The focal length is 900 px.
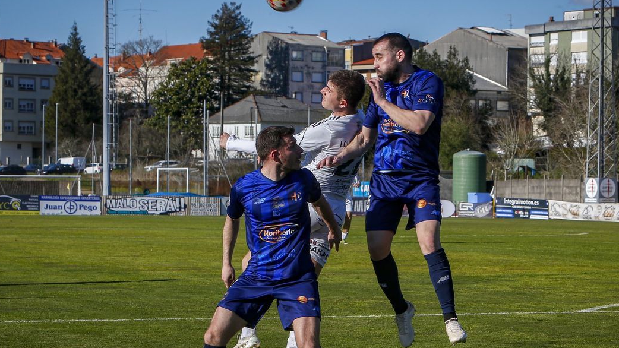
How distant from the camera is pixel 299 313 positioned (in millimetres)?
6417

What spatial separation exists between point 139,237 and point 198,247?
6.00 metres

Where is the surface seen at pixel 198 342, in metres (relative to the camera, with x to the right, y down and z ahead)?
(-1.21, 1.85, 9.83)

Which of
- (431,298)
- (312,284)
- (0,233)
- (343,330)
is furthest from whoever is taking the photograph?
(0,233)

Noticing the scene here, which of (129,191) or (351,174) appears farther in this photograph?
(129,191)

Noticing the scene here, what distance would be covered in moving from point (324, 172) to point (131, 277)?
1028cm

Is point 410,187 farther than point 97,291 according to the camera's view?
No

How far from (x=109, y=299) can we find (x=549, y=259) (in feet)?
42.3

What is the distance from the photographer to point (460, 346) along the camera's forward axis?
953 cm

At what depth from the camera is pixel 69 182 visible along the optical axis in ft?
211

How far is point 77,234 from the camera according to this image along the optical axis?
33.2m

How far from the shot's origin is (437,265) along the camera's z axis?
7813 mm

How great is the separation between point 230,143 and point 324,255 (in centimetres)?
133

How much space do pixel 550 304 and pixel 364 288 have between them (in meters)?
3.47

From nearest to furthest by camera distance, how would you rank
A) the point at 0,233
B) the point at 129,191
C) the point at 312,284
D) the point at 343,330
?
the point at 312,284 → the point at 343,330 → the point at 0,233 → the point at 129,191

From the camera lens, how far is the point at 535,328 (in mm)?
10873

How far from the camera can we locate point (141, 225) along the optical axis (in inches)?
1586

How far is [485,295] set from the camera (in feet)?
48.7

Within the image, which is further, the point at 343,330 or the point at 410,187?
the point at 343,330

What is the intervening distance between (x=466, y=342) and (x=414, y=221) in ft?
8.21

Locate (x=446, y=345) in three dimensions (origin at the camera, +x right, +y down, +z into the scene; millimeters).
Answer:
(1473, 1851, 9621)

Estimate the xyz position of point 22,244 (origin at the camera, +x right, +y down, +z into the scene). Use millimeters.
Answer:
(-8613, 2116, 27102)

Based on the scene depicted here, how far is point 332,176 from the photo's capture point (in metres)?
8.33
